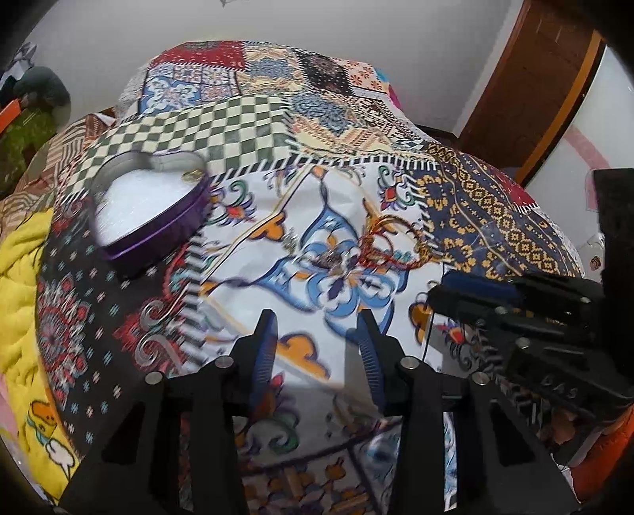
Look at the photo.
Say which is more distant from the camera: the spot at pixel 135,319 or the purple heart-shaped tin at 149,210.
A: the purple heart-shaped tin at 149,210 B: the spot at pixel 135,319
A
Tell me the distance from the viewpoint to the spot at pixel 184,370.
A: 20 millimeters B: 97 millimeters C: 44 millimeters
B
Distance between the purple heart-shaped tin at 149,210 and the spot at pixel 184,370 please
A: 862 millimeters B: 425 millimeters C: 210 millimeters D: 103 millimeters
D
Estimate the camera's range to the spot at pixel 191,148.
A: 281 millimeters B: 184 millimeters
B
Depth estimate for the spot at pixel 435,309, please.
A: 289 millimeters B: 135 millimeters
B
